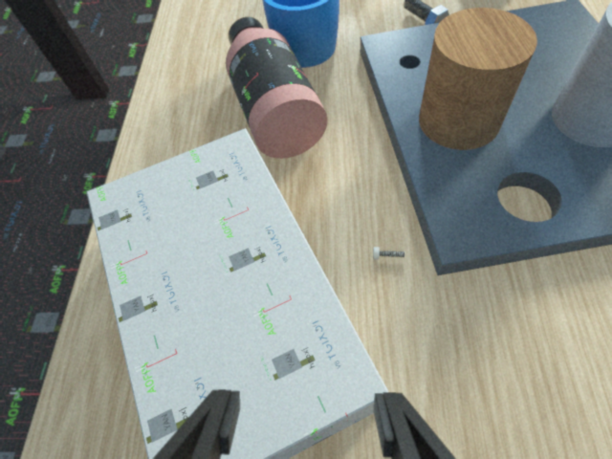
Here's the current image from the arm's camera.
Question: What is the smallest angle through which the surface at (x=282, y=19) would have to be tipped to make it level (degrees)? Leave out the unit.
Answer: 89

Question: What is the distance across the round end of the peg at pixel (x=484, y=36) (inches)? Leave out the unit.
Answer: 2

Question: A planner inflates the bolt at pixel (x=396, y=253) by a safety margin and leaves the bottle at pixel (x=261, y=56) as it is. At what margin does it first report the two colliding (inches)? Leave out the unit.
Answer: 4

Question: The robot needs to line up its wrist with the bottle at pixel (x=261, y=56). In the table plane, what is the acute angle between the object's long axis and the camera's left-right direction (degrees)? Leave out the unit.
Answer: 70

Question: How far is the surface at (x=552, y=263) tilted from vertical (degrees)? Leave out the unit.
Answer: 90

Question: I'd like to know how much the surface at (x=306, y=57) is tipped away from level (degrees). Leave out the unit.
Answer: 82

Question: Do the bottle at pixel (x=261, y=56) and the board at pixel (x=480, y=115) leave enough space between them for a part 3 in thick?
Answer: no

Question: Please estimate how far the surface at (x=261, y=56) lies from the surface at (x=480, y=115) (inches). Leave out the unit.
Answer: 6

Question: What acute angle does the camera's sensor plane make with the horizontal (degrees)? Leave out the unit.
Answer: 31

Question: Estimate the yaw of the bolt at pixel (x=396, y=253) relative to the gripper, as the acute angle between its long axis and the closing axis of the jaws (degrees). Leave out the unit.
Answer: 4

